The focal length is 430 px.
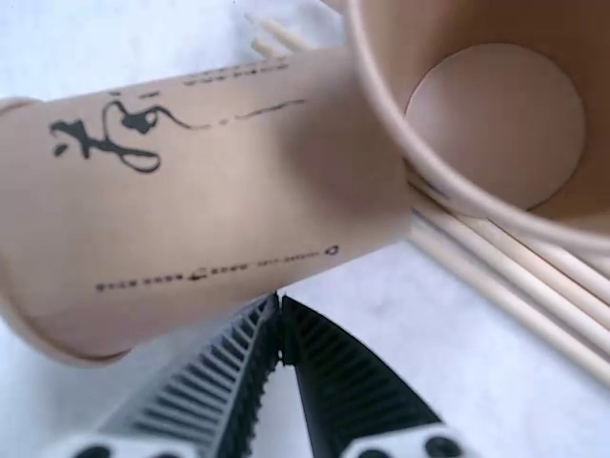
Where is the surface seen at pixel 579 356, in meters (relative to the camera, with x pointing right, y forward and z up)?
(0.082, 0.125, -0.038)

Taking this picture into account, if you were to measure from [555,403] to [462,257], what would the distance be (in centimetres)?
5.0

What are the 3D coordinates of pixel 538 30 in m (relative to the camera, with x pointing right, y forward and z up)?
(0.072, 0.129, 0.058)

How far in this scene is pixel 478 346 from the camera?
134 millimetres

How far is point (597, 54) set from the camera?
0.119m

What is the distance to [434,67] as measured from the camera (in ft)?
0.455

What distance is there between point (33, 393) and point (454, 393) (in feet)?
0.469

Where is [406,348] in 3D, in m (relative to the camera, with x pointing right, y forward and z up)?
(0.035, 0.137, -0.039)

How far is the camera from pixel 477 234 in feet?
0.431

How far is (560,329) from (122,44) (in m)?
0.175

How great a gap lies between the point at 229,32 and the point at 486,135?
95mm

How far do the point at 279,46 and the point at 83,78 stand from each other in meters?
0.075

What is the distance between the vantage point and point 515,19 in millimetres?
129

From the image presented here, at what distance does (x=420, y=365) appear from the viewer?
0.136 meters

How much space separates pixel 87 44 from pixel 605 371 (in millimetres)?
204

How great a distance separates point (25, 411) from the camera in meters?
0.153

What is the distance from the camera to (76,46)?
0.539ft

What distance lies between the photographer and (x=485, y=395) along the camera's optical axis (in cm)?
13.2
